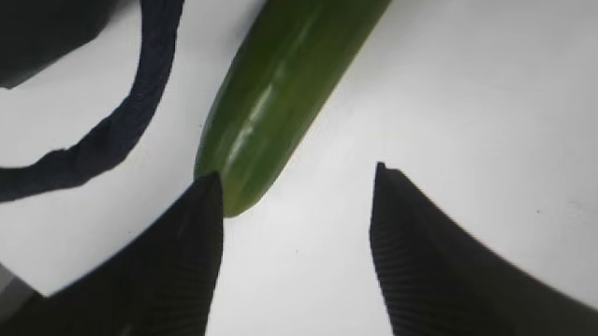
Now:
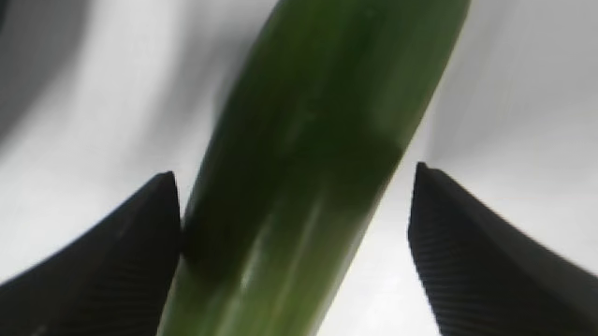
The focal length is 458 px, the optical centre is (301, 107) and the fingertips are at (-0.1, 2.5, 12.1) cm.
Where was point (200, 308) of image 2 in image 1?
[242, 97]
